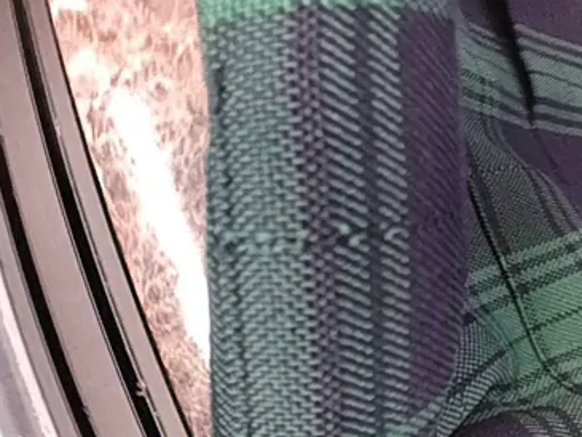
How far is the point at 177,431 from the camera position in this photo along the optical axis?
0.199 m

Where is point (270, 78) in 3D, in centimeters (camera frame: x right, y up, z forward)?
(-0.2, 1.6, 6.2)

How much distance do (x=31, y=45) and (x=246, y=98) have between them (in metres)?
0.217

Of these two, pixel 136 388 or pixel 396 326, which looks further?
pixel 136 388

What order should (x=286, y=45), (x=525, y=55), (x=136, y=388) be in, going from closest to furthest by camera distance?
(x=286, y=45), (x=525, y=55), (x=136, y=388)

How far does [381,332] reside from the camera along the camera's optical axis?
0.217 feet

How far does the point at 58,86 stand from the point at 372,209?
8.12 inches

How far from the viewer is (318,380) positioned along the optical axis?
0.064 m

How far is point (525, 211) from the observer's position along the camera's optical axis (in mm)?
129

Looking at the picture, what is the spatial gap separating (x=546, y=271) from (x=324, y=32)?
91mm

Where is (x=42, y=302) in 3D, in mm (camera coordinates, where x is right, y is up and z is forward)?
(-106, -34, 214)

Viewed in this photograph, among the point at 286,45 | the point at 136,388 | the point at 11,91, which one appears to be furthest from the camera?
the point at 11,91

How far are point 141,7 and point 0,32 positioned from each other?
7.7 centimetres

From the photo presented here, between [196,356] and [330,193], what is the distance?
0.509ft

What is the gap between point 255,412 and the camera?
66 mm

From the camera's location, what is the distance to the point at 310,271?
6.4cm

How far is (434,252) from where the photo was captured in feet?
0.228

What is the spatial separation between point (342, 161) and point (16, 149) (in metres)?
0.208

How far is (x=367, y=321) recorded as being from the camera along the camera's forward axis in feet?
0.215

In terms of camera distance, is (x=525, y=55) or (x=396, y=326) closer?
(x=396, y=326)

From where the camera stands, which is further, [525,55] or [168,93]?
[168,93]

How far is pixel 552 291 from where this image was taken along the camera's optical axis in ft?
0.395

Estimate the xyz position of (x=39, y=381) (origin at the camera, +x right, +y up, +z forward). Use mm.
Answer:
(-108, -67, 208)
